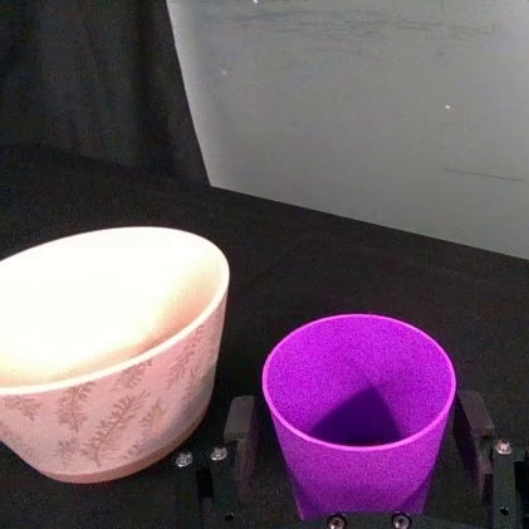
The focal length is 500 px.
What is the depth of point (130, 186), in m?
0.565
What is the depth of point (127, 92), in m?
0.831
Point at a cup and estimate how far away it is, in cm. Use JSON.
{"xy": [361, 387], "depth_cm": 16.7}
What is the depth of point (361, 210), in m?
0.826
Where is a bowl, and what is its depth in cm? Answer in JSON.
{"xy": [76, 347], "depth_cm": 28.5}
